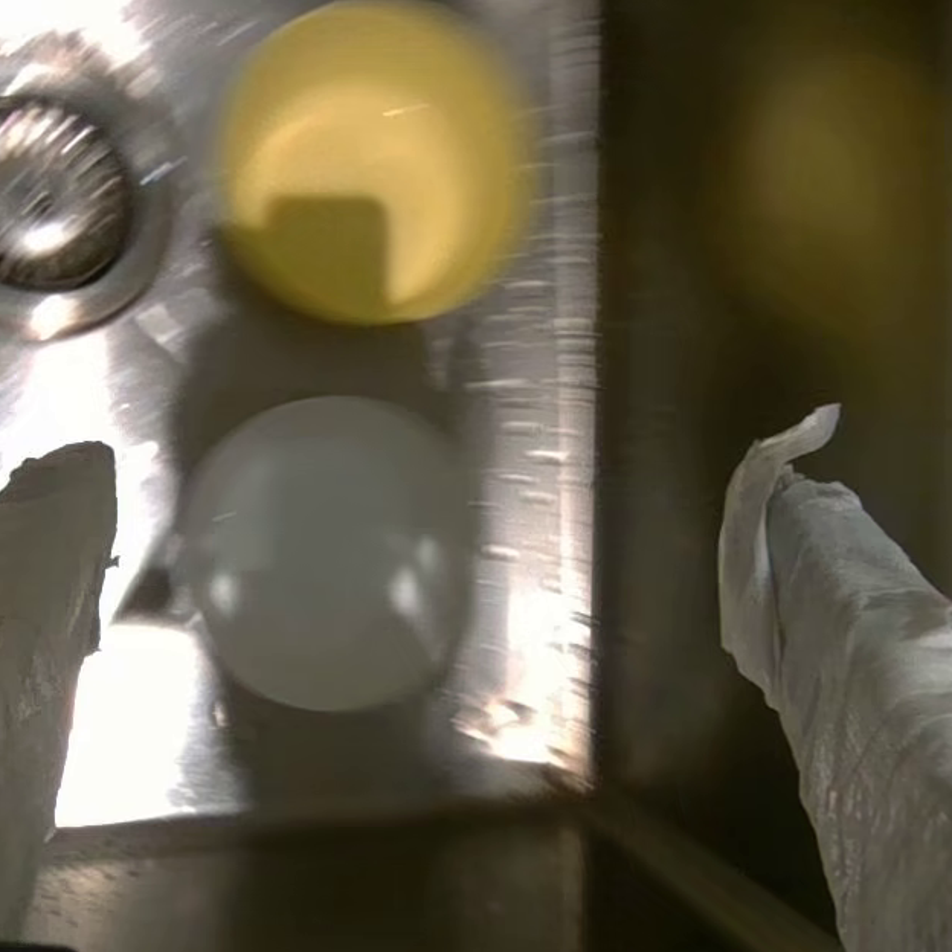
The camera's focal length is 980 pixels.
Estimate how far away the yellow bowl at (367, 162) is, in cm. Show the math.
Real size ~ 12.6 cm
Edge pixels: (220, 162), (528, 162)
Size in the image = 528 - 220 = 308 px
Distance from the camera = focal length * real size / size in the image = 980 * 12.6 / 308 = 40.1 cm
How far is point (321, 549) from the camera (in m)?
0.407
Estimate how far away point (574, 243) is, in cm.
42.5
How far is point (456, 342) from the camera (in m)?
0.421
